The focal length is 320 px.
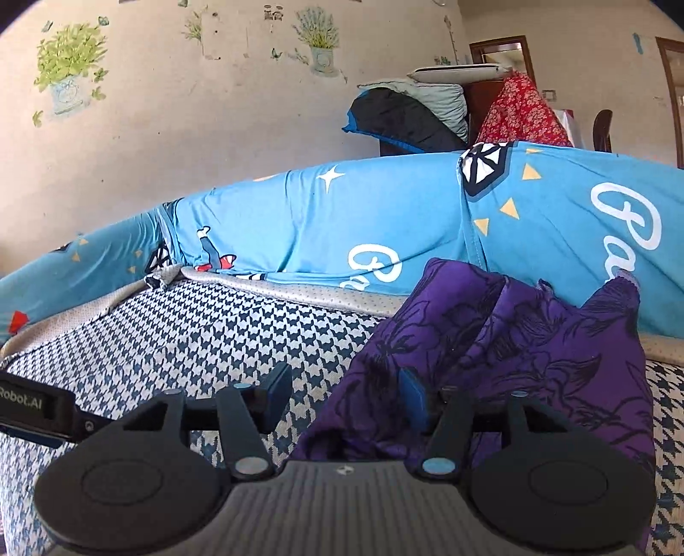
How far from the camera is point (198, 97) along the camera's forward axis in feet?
3.310

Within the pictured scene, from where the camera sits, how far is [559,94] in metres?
2.452

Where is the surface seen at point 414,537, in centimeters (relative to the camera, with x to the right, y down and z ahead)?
(1.1, 3.7, 3.8)

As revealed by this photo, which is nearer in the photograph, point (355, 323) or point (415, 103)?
point (355, 323)

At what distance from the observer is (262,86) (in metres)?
1.171

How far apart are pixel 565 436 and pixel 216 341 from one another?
0.378 meters

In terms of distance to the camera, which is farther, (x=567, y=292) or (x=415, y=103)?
(x=415, y=103)

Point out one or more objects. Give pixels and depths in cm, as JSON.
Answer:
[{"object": "purple floral garment", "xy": [513, 364], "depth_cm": 17.4}, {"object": "blue printed bolster", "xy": [342, 223], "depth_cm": 40.9}]

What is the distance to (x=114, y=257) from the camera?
0.588 metres

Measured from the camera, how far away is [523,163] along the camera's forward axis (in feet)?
0.879

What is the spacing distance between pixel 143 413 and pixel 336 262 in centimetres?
36.9

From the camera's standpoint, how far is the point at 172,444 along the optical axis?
0.187 ft

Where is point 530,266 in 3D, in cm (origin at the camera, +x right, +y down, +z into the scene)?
(18.3, -3.0, 27.3)

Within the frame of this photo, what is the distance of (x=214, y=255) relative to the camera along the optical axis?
612mm

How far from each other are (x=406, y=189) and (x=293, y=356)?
0.223 meters

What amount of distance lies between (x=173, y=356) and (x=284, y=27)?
1612 mm

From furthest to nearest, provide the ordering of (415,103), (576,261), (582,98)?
(582,98) → (415,103) → (576,261)

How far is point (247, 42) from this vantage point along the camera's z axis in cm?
105.4
